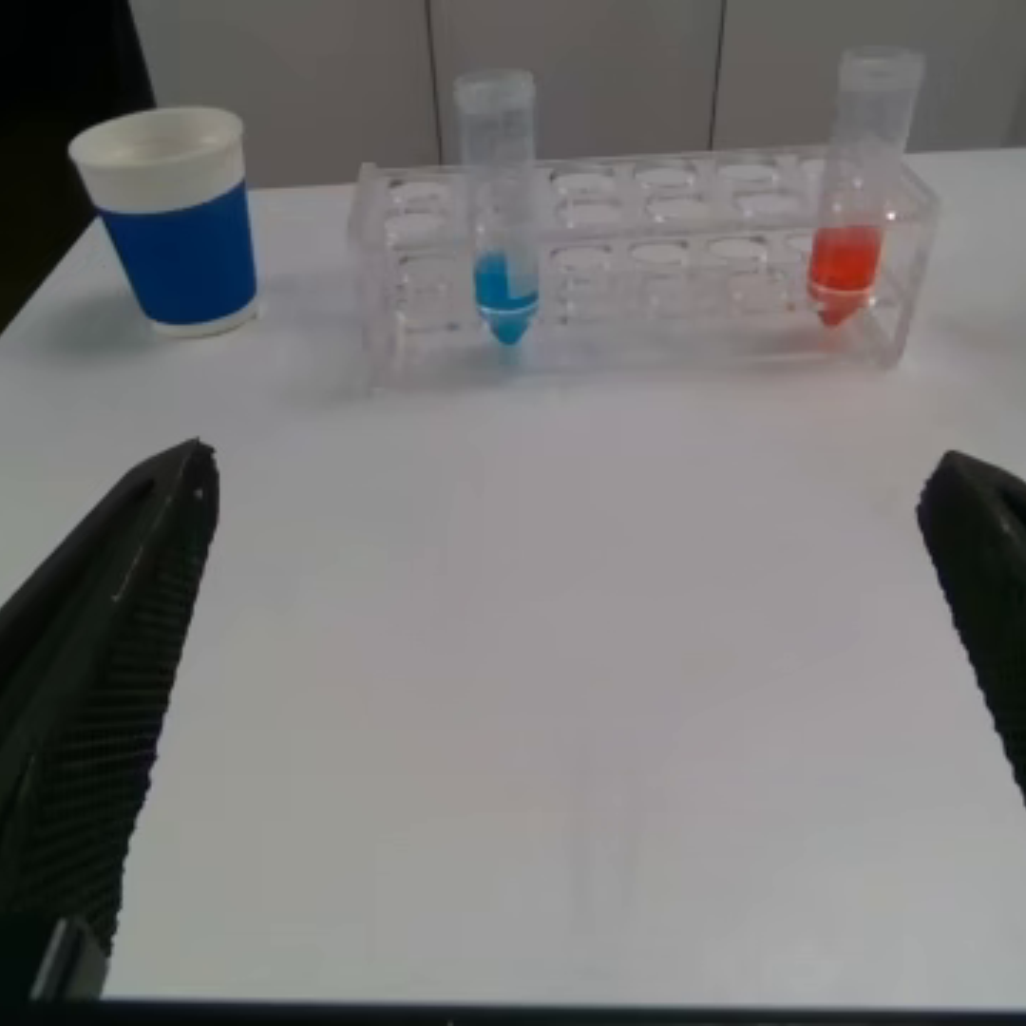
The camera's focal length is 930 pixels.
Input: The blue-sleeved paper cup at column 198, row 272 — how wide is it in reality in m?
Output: 0.065
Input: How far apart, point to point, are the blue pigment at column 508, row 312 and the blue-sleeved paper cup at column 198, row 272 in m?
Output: 0.155
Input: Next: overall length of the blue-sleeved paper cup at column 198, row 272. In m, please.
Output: 0.106
